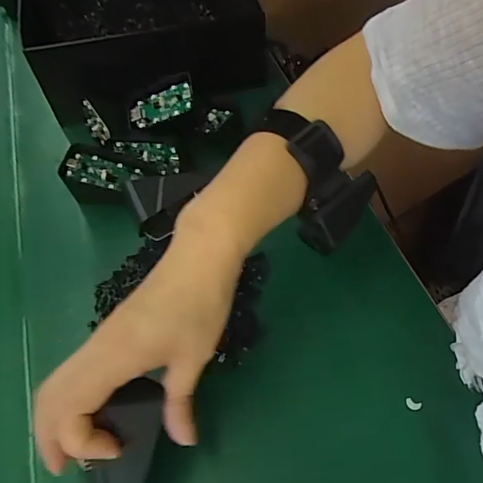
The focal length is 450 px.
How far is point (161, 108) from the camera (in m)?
0.42
